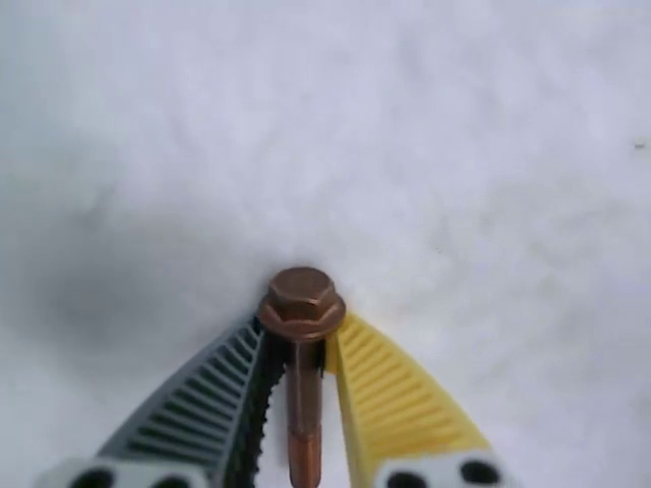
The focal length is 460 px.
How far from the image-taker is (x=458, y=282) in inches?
4.54

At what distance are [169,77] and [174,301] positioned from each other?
5.4 cm

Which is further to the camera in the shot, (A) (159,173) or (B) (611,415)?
(B) (611,415)

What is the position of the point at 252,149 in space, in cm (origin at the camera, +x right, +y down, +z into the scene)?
(-1.4, -1.9, 9.9)

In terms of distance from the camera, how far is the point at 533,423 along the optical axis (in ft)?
0.45

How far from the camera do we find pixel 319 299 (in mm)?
105

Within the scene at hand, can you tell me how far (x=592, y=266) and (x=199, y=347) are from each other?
0.332ft

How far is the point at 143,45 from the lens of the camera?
90 millimetres

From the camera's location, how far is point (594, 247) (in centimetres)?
11.0

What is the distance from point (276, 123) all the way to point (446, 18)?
38 millimetres

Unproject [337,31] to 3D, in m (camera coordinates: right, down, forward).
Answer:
(0.004, -0.040, 0.089)

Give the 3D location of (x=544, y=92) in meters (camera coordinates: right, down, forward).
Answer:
(0.046, -0.030, 0.094)

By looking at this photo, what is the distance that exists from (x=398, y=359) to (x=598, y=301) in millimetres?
56

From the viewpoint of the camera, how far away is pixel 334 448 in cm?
14.5

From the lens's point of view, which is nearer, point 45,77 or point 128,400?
point 45,77

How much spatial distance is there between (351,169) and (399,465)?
59 millimetres

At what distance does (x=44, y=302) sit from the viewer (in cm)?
11.7

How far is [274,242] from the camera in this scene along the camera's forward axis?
109 millimetres

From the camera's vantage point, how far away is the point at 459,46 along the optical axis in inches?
3.55

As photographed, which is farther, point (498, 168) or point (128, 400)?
point (128, 400)

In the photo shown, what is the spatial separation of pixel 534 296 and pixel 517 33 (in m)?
0.06
